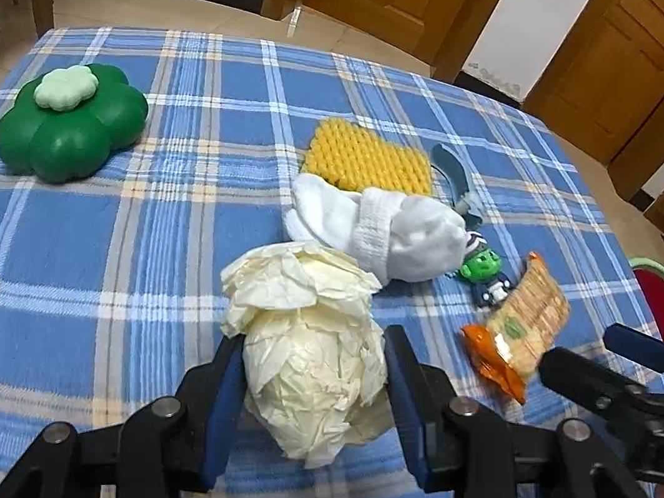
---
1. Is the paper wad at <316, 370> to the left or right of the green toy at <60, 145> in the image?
Right
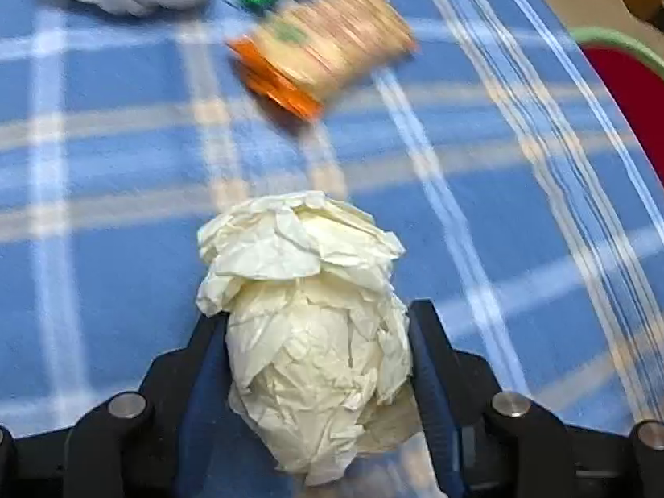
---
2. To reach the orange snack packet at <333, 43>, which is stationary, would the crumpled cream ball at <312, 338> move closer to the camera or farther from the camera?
Farther
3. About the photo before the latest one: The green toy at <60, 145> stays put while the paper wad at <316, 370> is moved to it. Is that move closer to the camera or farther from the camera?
Farther
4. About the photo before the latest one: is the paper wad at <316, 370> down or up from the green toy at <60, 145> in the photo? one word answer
Down
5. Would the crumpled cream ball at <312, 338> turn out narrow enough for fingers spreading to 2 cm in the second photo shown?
No
